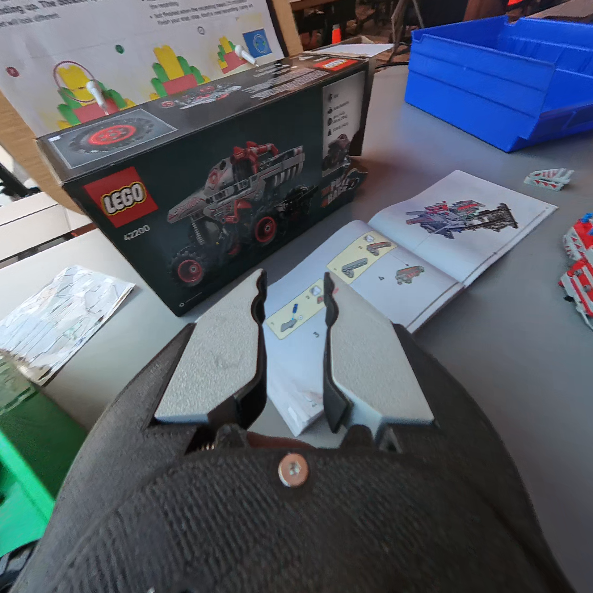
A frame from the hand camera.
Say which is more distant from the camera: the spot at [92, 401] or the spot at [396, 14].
the spot at [396, 14]
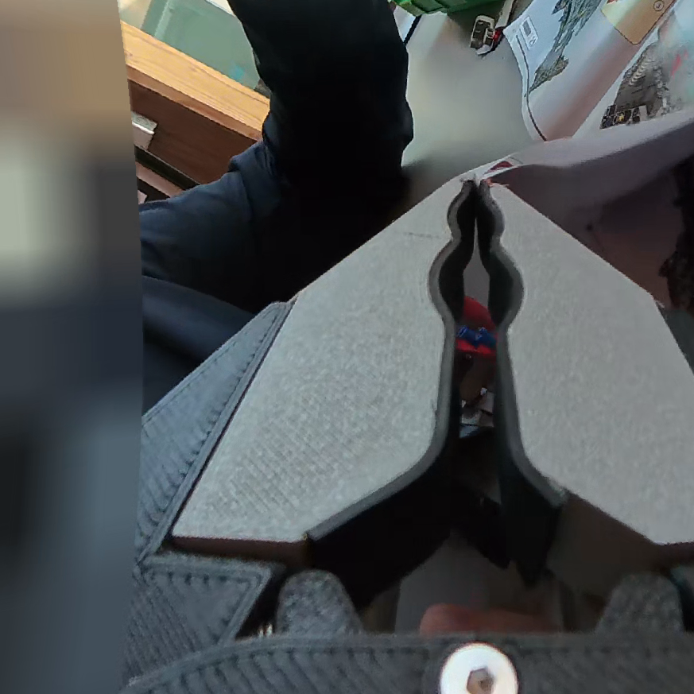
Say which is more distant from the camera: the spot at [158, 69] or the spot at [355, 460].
the spot at [158, 69]
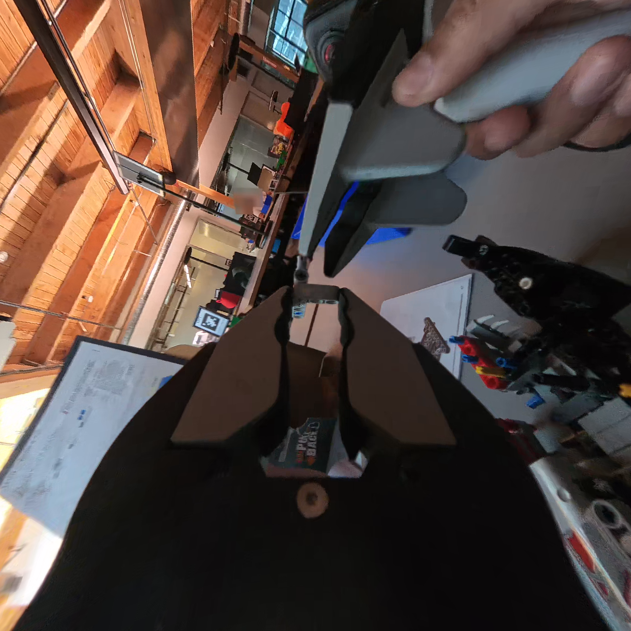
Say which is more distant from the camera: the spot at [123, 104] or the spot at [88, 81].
the spot at [123, 104]
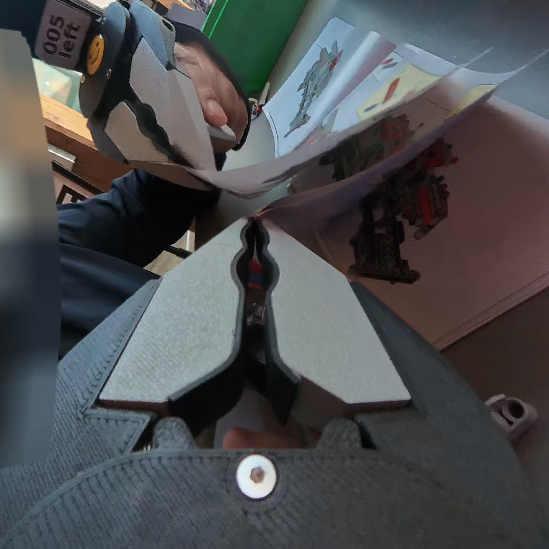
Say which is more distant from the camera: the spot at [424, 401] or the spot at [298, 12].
the spot at [298, 12]
